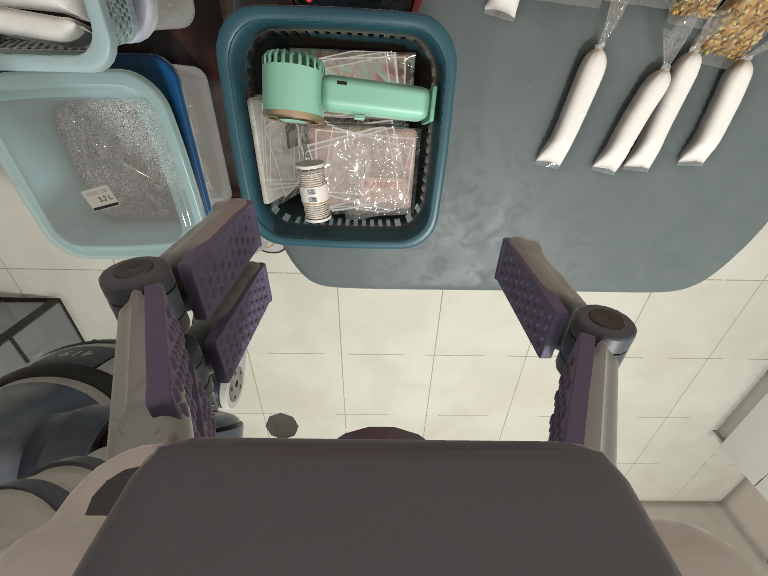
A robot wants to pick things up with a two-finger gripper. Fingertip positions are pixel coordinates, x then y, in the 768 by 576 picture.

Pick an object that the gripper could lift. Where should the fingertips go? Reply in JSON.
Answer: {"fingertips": [[619, 91], [690, 97]]}

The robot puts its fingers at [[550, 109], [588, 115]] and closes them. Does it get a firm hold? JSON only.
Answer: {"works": true}

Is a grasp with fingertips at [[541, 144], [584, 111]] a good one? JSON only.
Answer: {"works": false, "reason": "finger_hits_object"}

